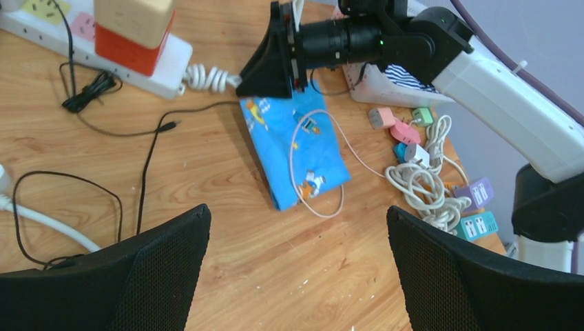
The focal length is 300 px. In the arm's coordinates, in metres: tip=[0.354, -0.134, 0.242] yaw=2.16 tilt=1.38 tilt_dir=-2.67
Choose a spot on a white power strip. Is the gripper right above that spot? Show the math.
White power strip: at (37, 29)
Where the gripper would land: (186, 266)
Gap right in the image ≈ -0.198 m
Gap up in the image ≈ 0.206 m
Image right, in the arm's axes = (cos(yaw), sin(yaw)) = (cos(2.16), sin(2.16)) = (-0.556, 0.831)
Image up, in the arm's axes = (-sin(yaw), cos(yaw)) = (-0.831, -0.556)
Move = gap right * image right + gap up * image up = -0.198 * (-0.556, 0.831) + 0.206 * (-0.831, -0.556) = (-0.061, -0.279) m
Target = tip + move = (0.354, -0.134) + (-0.061, -0.279) = (0.293, -0.413) m
Length of the move = sqrt((-0.061)^2 + (-0.279)^2) = 0.286 m
Lined up (within 0.02 m)? 0.286 >= 0.02, so no
